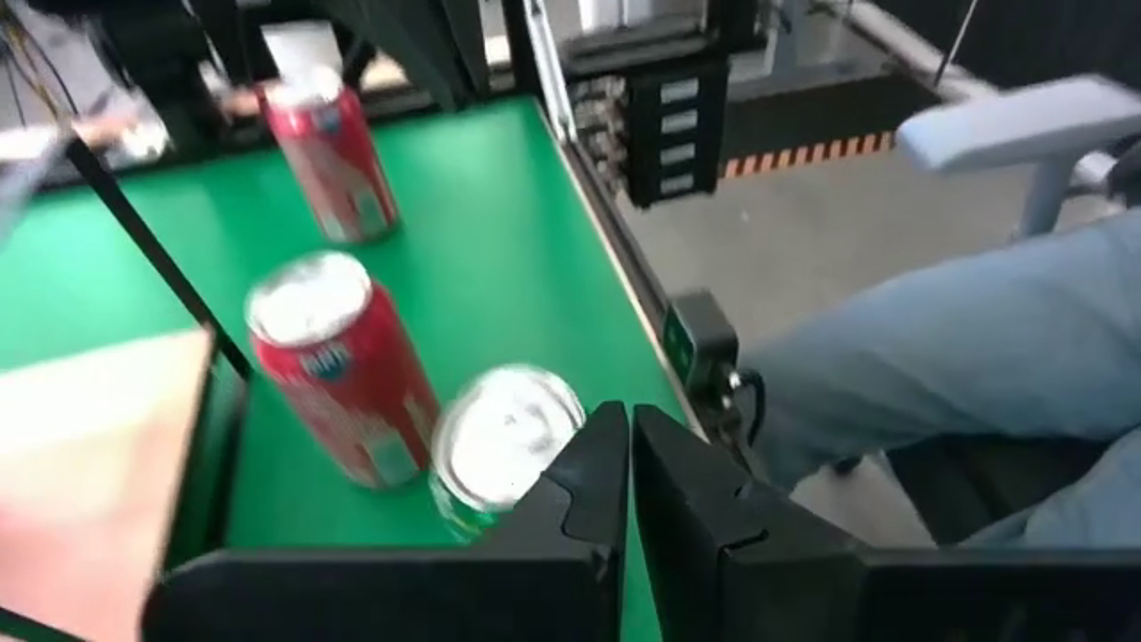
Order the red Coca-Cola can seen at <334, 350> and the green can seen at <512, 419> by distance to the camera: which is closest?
The green can.
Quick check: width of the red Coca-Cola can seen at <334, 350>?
The red Coca-Cola can seen at <334, 350>: about 59 millimeters.
